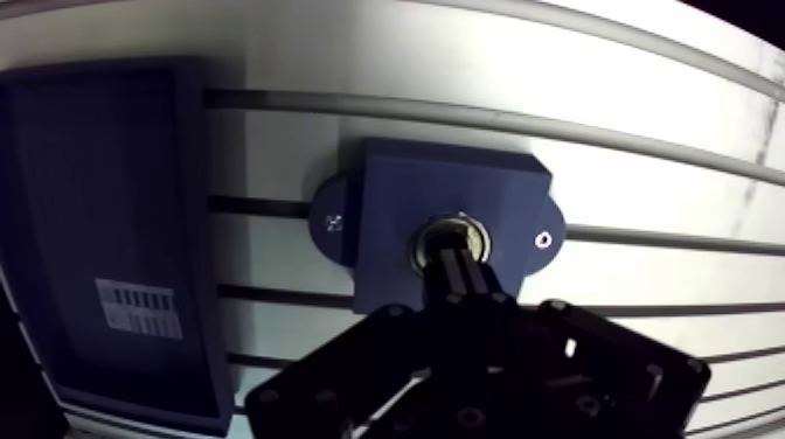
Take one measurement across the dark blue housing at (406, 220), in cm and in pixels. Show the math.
Actual size ≈ 11.0 cm
Endpoints: (310, 231), (556, 204)
Apparent size = sqrt((556 - 310)^2 + (231 - 204)^2) = 247 px
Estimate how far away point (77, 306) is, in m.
0.22
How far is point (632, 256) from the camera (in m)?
0.22
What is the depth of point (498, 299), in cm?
13.5
